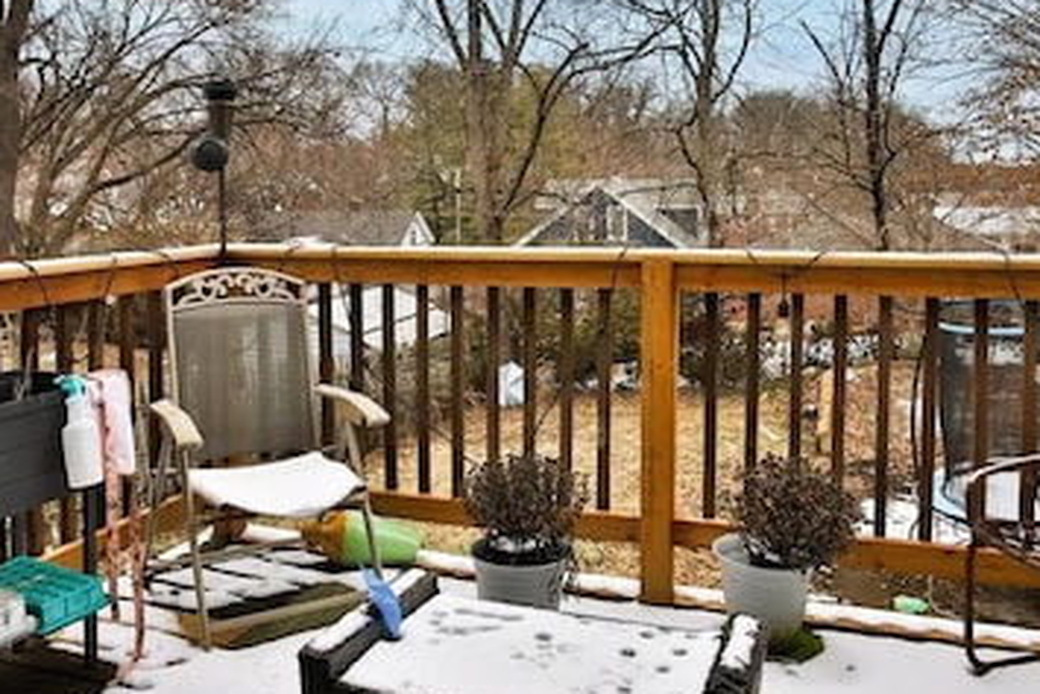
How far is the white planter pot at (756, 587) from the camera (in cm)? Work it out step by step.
Edges: (713, 551), (807, 603)
Real span ≈ 28.6 cm
Span in pixels = sqrt((807 - 713)^2 + (603 - 551)^2) = 107 px
Focal length ≈ 1030 px
Distance from the camera = focal length * real span / span in pixels = 1030 * 28.6 / 107 = 275.3 cm
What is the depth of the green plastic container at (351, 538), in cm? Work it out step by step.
Edges: (303, 539), (422, 539)
Real span ≈ 39.1 cm
Span in pixels = 422 - 303 = 119 px
Distance from the camera = focal length * real span / span in pixels = 1030 * 39.1 / 119 = 338.4 cm
